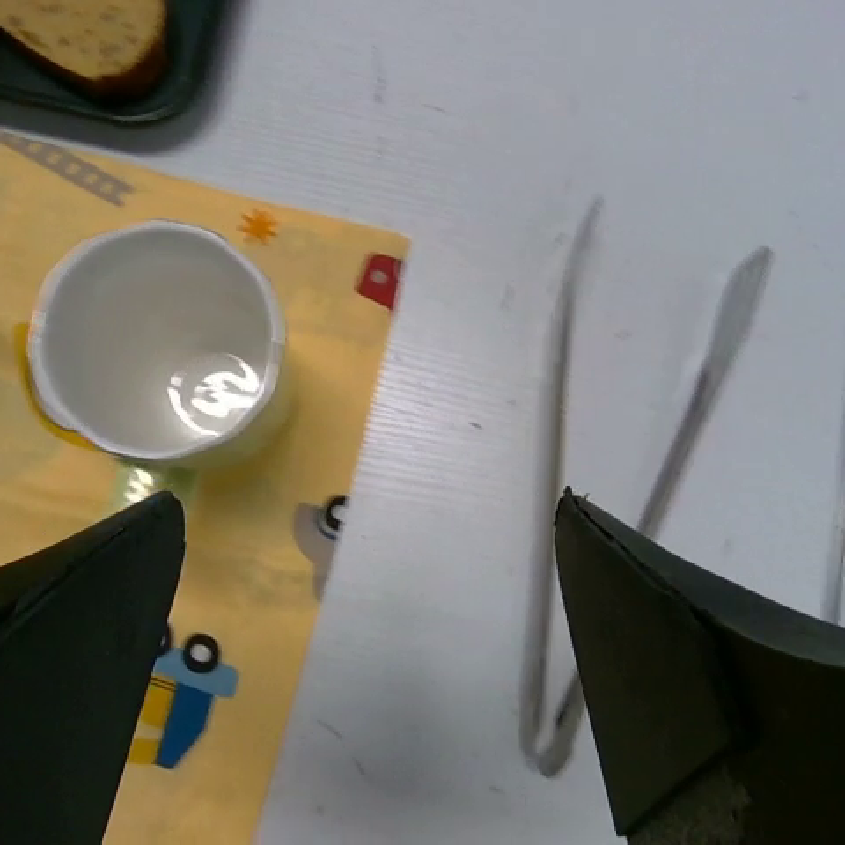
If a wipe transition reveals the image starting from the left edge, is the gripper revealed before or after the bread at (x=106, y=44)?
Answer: After.
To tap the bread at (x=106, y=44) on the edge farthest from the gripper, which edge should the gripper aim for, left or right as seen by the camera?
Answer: Left.
